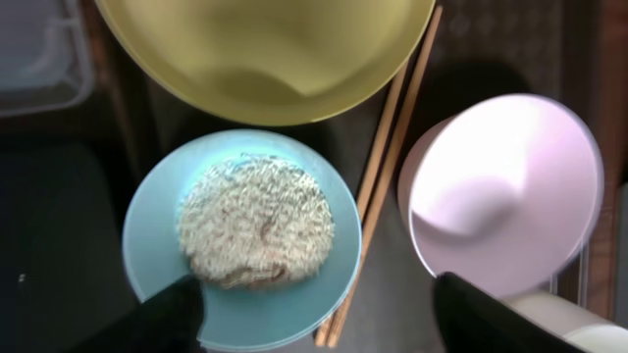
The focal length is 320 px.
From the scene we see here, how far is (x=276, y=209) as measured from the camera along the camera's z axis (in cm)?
19.5

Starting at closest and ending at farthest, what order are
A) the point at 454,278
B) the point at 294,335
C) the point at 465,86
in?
1. the point at 454,278
2. the point at 294,335
3. the point at 465,86

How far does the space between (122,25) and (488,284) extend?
0.26 meters

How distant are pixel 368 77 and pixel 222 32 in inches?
3.55

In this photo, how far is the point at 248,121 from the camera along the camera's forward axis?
6.87 inches

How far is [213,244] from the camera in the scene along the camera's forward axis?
19.9cm

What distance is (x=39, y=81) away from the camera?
0.578ft

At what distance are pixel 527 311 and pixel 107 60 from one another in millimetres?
280

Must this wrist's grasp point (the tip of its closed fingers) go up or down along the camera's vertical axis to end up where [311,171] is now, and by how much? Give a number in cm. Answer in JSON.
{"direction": "up", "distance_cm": 3.8}

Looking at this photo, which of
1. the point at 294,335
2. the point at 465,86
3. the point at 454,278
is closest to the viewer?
the point at 454,278

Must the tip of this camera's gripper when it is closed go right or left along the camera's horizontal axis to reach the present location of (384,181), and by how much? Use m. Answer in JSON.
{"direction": "right", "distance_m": 0.046}

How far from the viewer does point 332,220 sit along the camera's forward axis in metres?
0.20

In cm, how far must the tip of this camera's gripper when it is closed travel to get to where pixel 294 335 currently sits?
9.9

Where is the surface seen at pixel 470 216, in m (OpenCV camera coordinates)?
(0.111, 0.028, 0.230)

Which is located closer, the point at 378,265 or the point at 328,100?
the point at 328,100

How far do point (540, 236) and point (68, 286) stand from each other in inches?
12.03

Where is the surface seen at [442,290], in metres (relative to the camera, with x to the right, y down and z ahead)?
(0.035, 0.031, 0.087)

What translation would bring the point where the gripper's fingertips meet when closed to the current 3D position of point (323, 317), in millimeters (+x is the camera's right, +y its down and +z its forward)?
(5, 44, 82)

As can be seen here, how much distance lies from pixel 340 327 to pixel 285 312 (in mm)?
60

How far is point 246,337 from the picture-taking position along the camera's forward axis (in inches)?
7.04

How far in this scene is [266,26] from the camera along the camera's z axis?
0.19 meters

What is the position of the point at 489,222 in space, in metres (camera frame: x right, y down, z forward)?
(0.126, 0.032, 0.231)

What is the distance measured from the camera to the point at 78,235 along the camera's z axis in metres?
0.20

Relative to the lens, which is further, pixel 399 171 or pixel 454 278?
pixel 399 171

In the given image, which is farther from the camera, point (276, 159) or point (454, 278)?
point (276, 159)

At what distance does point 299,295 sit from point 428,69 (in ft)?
0.55

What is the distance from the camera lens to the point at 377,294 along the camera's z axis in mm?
233
